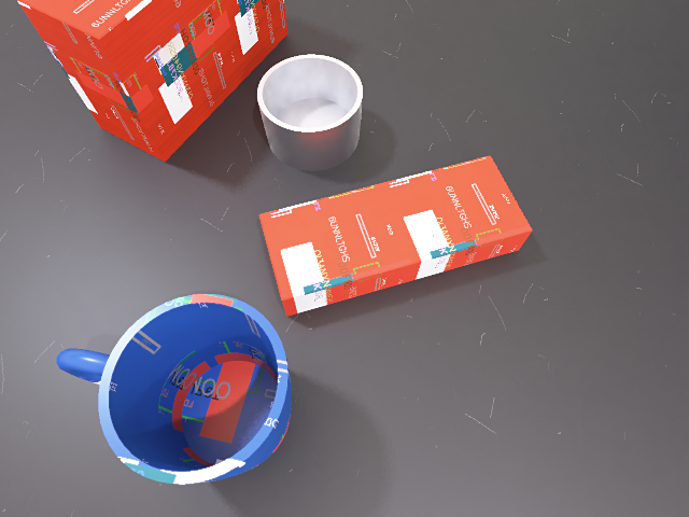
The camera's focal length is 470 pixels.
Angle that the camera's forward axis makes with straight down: 27 deg
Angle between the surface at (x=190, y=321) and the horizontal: 87 deg
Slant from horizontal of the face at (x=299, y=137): 90 deg
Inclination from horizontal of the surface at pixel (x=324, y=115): 0 deg
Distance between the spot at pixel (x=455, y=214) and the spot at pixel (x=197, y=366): 18.3 cm
